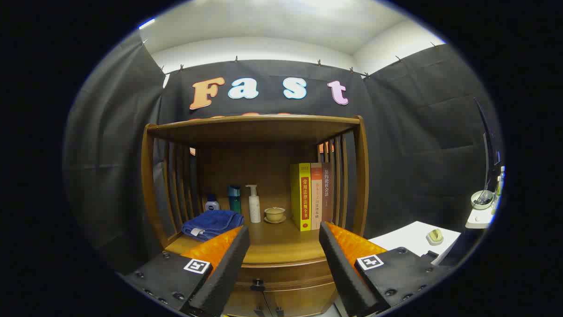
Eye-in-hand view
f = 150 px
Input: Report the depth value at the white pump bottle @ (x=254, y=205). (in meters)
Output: 0.606 m from the camera.
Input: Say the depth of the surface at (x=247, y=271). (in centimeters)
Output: About 28.5 cm.
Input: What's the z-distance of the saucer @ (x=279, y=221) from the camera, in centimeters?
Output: It's roughly 58.7 cm from the lens.
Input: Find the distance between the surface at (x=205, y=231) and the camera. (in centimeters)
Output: 40.2 cm.
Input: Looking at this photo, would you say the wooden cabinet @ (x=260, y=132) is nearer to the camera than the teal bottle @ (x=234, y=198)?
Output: Yes.
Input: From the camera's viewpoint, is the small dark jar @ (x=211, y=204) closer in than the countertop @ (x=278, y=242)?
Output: No.
